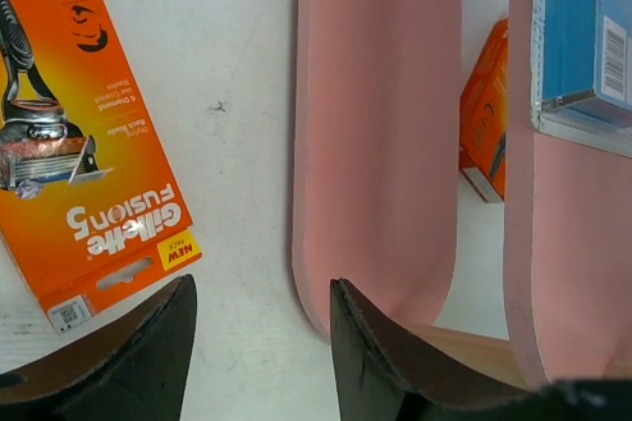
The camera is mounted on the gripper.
[request] Suppose a light puff of air blows the orange Gillette blister card at (4, 23) slightly toward the camera's left. Do the orange Gillette blister card at (4, 23) and the orange pack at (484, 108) end up closer together or further apart?
[reply] Further apart.
[request] Suppose someone mistakenly exchanged the positions of the orange Gillette blister card at (4, 23) and the orange pack. Would the orange pack end up on the right or left of the orange Gillette blister card at (4, 23) from this camera's view?
[reply] Left.
[request] Relative to the orange Gillette blister card at (4, 23), does the orange pack belong to the foreground or the background of the shot?
[reply] The background.
[request] With equal real widths, which would appear narrower in the image: the orange Gillette blister card at (4, 23) or the orange pack?
[reply] The orange pack.
